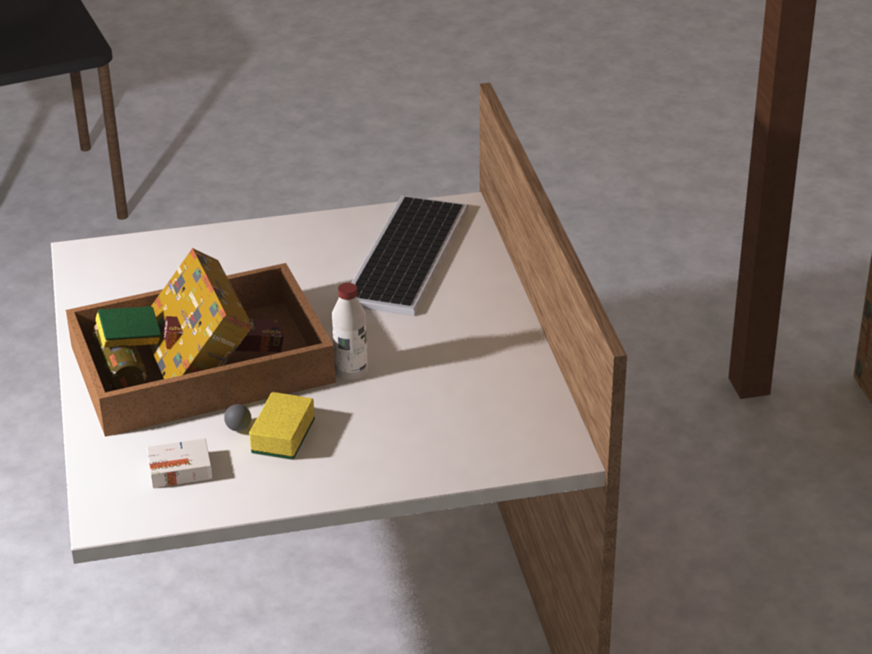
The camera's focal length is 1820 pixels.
Between the jar at (120, 363) and the keyboard at (408, 254), the distance is 0.6 metres.
In this image, the depth of the keyboard at (408, 254) is roughly 3.2 metres.
The distance from the camera to the bottle at (349, 334) is 2.9 metres.
The camera depth at the jar at (120, 363) is 2.9 metres.
Ranking the box at (179, 463) and pixel (326, 533) by depth, the farther comes out as pixel (326, 533).
Along the camera's viewing axis, pixel (395, 221) is 3.3 metres out.
The distance from the camera to pixel (117, 372) is 2.9 metres.
From the viewpoint of this photo, pixel (308, 319) is 3.0 metres away.
